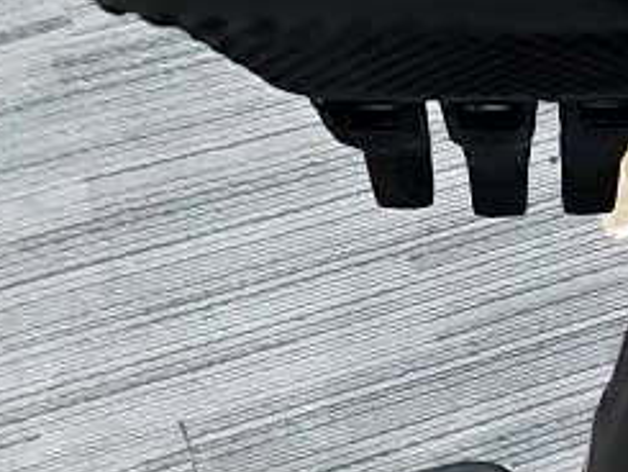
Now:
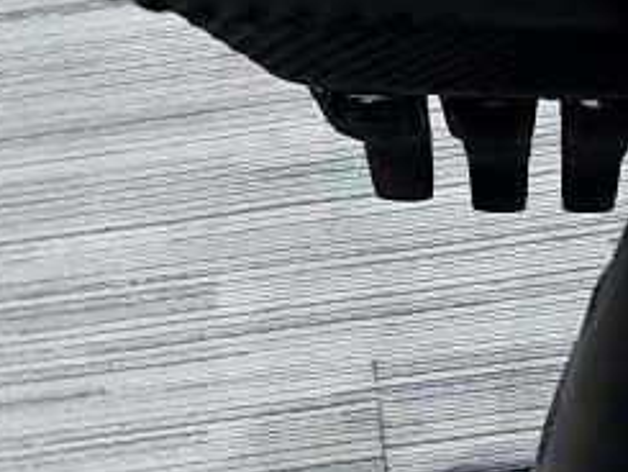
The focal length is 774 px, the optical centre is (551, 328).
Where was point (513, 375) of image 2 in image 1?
[334, 410]
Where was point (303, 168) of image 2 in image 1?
[68, 231]
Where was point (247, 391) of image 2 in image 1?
out of view
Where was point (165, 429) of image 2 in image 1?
out of view
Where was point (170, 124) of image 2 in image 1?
out of view
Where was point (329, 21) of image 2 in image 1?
on the gripper
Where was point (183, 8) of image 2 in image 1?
on the gripper
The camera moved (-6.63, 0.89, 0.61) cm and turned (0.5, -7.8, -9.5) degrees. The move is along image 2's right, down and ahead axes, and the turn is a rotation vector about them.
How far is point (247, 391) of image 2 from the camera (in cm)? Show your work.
Same point in image 1: out of view, so can't triangulate
Depth ≈ 62.4 cm
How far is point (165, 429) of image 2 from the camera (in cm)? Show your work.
Same point in image 1: out of view, so can't triangulate
Depth ≈ 62.5 cm
